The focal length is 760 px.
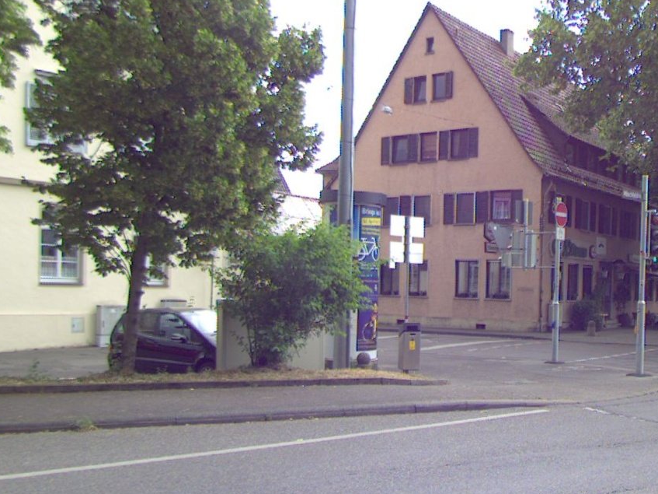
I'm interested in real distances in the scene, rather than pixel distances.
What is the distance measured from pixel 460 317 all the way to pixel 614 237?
10232 mm

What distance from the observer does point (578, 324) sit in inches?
1275

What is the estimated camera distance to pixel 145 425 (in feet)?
28.0

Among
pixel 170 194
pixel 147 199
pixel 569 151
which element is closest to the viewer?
pixel 170 194

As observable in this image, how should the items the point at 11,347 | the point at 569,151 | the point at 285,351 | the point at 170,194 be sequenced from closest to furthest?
the point at 170,194
the point at 285,351
the point at 11,347
the point at 569,151

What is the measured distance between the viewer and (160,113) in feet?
40.6

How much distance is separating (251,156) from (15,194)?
14.0 m

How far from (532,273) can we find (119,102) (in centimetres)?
2378

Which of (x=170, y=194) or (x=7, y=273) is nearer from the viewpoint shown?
(x=170, y=194)

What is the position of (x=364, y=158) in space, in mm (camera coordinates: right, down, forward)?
(1857, -4150, 38087)

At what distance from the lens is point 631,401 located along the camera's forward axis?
34.8ft

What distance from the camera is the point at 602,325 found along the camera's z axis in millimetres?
32091

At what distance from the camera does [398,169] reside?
3667cm

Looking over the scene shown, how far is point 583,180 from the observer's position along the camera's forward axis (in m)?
33.8

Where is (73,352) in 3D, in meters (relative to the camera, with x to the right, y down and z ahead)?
(-6.74, 2.76, 21.89)

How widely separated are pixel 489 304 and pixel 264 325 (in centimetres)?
2205

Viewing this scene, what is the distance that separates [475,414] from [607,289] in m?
30.4

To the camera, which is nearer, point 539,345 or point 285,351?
point 285,351

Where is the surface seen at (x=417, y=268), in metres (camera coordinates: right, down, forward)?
(4.78, 1.11, 40.70)

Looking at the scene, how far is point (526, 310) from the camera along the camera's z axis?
31.6 m

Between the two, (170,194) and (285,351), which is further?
(285,351)

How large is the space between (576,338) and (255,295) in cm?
1694

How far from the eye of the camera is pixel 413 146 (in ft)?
118
